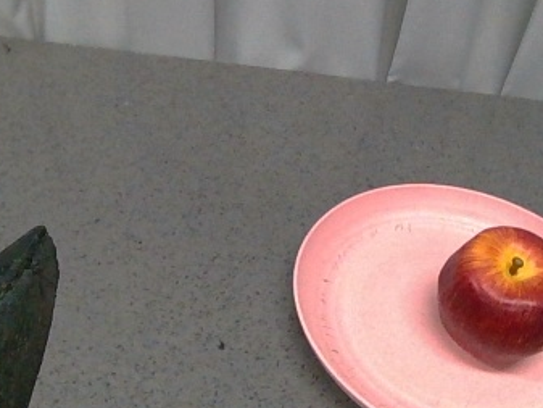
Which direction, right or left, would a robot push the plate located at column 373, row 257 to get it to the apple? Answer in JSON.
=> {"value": "right"}
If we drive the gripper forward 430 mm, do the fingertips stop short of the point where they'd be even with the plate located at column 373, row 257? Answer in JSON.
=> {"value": false}
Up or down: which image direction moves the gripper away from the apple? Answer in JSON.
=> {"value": "up"}
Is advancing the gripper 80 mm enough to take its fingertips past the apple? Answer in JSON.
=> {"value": false}
